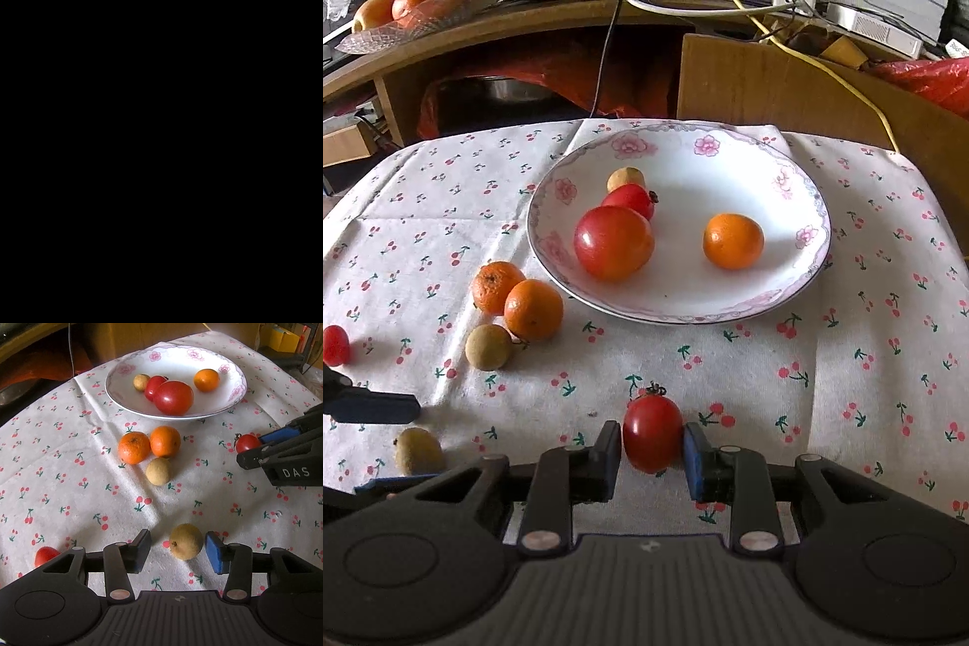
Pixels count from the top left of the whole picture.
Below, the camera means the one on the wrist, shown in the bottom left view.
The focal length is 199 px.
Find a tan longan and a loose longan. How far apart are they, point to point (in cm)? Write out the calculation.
Tan longan: pixel (186, 541), depth ≈ 13.8 cm
Loose longan: pixel (158, 471), depth ≈ 17.1 cm
Difference across the image ≈ 5.7 cm
Depth difference = 17.1 − 13.8 = 3.3 cm
Total distance = √(difference across the image² + depth difference²) = √(5.7² + 3.3²) = 6.6 cm
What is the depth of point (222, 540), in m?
0.165
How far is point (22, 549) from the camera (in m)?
0.149
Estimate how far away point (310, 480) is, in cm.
8.9
